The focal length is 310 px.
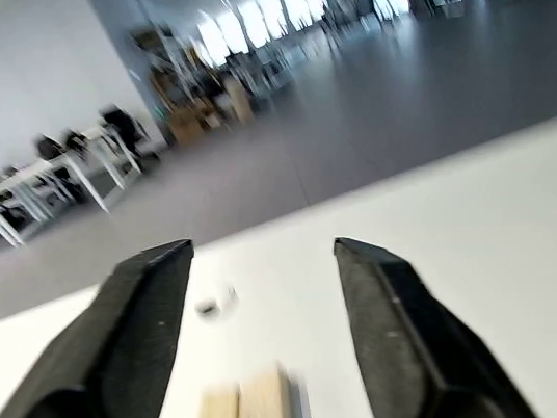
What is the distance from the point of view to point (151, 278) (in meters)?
0.072

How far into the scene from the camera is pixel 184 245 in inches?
3.77

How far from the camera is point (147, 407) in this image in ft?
0.213

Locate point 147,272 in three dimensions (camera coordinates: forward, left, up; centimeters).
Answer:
(7.3, 3.1, -1.5)

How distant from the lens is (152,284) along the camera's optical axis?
0.071 metres

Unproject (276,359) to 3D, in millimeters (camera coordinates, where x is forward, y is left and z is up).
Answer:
(292, 2, -143)

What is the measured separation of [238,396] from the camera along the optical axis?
0.829 feet

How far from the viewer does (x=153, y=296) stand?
70 millimetres

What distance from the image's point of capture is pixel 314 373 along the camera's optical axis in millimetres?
267

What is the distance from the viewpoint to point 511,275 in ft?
0.938

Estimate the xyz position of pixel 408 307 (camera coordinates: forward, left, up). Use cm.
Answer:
(6.2, -2.5, -1.9)

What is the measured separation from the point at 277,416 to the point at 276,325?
10.8 cm

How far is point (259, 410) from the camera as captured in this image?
23.2 centimetres
